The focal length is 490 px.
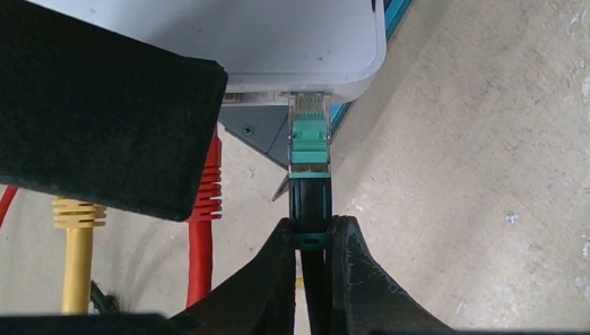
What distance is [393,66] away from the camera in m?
0.264

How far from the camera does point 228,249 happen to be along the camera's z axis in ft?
1.036

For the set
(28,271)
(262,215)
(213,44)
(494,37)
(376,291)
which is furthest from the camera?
(28,271)

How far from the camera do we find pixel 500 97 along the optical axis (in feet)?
0.820

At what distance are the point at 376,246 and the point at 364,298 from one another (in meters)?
0.208

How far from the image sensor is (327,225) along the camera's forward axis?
132 mm

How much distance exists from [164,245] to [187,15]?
22.9 centimetres

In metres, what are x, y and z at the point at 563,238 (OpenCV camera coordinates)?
(0.148, 0.039, 0.254)

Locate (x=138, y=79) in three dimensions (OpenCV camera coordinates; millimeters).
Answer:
(-20, -11, 65)

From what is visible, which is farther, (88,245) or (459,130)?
(459,130)

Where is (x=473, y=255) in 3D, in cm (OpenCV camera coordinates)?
(10.2, 5.0, 27.0)

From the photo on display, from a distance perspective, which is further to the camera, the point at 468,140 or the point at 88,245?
the point at 468,140

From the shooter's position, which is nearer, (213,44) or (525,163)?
(213,44)

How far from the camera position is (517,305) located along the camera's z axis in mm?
268

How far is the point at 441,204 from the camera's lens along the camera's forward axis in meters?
0.270

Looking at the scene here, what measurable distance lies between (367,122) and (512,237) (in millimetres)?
103

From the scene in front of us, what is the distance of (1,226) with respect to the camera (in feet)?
1.199

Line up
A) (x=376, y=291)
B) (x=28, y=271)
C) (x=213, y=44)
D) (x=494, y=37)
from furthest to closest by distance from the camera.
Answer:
(x=28, y=271) > (x=494, y=37) > (x=213, y=44) > (x=376, y=291)

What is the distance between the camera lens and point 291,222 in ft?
0.439

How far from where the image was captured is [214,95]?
6.9 cm

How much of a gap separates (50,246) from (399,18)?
0.280m

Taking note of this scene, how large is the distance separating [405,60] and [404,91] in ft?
0.055
